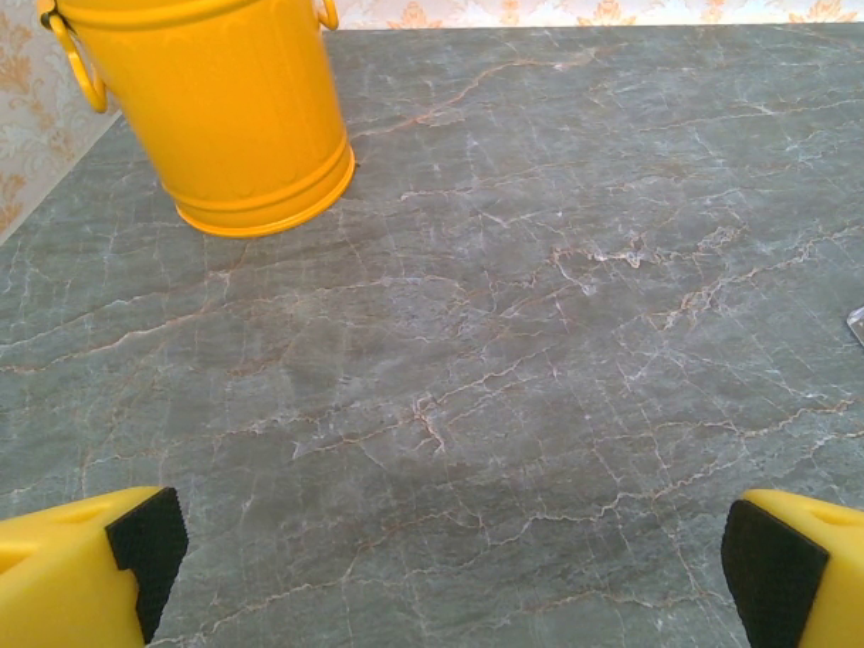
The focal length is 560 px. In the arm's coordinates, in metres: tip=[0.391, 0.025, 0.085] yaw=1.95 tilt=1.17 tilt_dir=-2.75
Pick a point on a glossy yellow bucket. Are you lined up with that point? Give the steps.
Glossy yellow bucket: at (227, 94)
Going straight down, the gripper lands at: (469, 620)
Gap right in the picture ~ -0.087 m
Gap up in the picture ~ 0.166 m
Picture right, in the arm's axes = (cos(yaw), sin(yaw)) = (cos(1.95), sin(1.95)) = (-0.370, 0.929)
Picture up, in the arm's axes = (-sin(yaw), cos(yaw)) = (-0.929, -0.370)
Move = gap right * picture right + gap up * picture up = -0.087 * (-0.370, 0.929) + 0.166 * (-0.929, -0.370) = (-0.122, -0.142) m
Goal = tip + move = (0.391, 0.025) + (-0.122, -0.142) = (0.269, -0.117) m
Length of the move = sqrt((-0.122)**2 + (-0.142)**2) = 0.187 m
Lined up (within 0.02 m)? 0.187 >= 0.02, so no
